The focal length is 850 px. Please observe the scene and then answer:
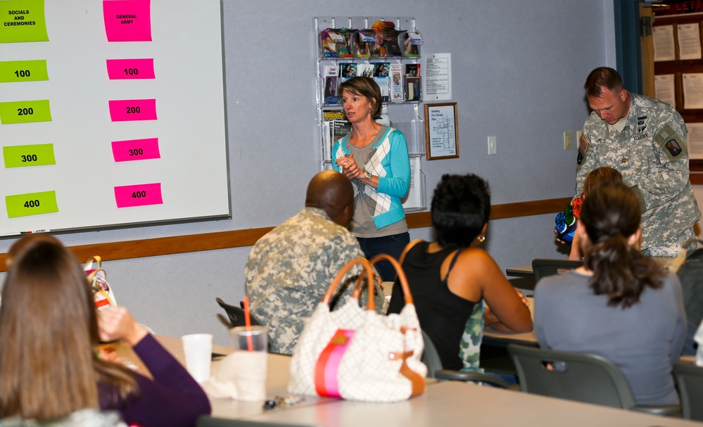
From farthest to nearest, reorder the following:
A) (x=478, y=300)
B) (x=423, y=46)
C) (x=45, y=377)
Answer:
(x=423, y=46), (x=478, y=300), (x=45, y=377)

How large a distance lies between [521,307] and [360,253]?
24.3 inches

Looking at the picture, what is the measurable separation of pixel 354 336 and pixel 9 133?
9.77 feet

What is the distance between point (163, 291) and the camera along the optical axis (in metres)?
4.95

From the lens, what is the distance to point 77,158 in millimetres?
4637

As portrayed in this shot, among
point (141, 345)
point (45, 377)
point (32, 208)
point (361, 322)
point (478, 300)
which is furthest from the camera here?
point (32, 208)

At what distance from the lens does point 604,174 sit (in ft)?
12.9

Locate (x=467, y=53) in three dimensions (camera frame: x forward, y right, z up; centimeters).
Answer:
(609, 83, 114)

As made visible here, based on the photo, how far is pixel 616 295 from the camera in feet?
7.98

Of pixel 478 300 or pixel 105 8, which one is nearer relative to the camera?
pixel 478 300

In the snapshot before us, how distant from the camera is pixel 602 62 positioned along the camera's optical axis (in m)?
6.86

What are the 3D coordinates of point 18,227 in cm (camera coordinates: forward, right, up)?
(451, -177, -7)

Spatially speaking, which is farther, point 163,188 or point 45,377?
point 163,188

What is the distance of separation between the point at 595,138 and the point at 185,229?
250cm

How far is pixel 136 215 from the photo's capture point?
4812mm

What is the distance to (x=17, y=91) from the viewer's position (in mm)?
4469

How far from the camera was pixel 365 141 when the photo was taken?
495 cm

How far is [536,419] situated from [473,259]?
89 centimetres

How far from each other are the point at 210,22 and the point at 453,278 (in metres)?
2.78

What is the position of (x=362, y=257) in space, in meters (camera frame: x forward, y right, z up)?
(3.19, 0.04, -0.16)

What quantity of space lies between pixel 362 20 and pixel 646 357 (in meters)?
3.65

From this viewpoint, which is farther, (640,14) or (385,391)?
(640,14)

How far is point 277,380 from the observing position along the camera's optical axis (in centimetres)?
253
